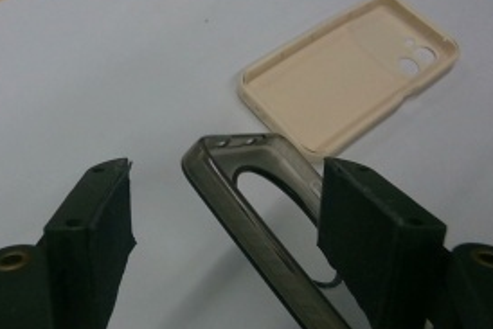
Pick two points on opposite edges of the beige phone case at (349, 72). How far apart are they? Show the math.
True size ≈ 8.5 cm
Opposite edges: (316, 29), (383, 118)
Apparent size = √((383 - 316)² + (118 - 29)²) = 111 px
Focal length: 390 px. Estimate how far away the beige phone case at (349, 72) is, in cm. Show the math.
Depth = focal length × true size / apparent size = 390 × 8.5 / 111 = 29.9 cm
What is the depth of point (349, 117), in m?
0.271
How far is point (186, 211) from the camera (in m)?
0.232
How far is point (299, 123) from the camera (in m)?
0.266
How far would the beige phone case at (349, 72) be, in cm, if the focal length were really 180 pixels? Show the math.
Depth = focal length × true size / apparent size = 180 × 8.5 / 111 = 13.8 cm
